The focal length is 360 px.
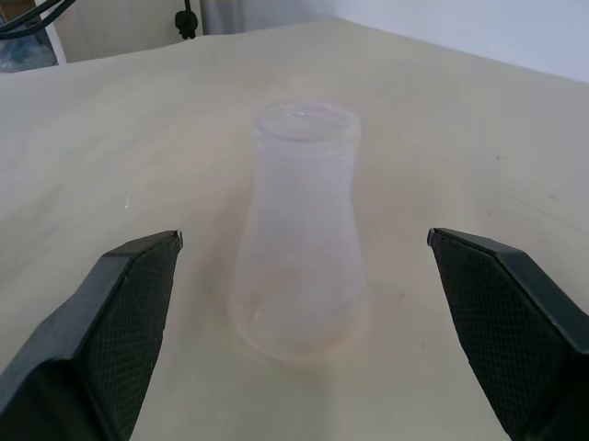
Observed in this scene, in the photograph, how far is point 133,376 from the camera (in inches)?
2.74

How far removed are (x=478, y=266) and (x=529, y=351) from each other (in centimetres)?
2.0

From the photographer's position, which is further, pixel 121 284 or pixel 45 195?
pixel 45 195

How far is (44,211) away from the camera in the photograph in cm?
28.8

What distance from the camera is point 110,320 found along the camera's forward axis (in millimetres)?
62

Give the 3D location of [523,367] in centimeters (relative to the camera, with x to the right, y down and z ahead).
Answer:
(4.2, 2.6, 6.4)

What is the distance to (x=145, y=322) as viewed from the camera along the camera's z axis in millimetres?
74

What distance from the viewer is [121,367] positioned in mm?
65

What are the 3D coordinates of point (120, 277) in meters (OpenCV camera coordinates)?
(-0.031, 0.011, 0.067)

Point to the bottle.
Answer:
(299, 231)

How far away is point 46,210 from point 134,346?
10.89 inches

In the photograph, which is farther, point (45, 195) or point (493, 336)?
point (45, 195)

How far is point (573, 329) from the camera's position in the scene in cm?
5.8

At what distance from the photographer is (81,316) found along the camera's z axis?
0.060 m

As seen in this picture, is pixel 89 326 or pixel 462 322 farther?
pixel 462 322

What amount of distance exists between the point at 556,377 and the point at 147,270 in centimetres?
7.7

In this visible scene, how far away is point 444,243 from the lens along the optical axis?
0.095 m
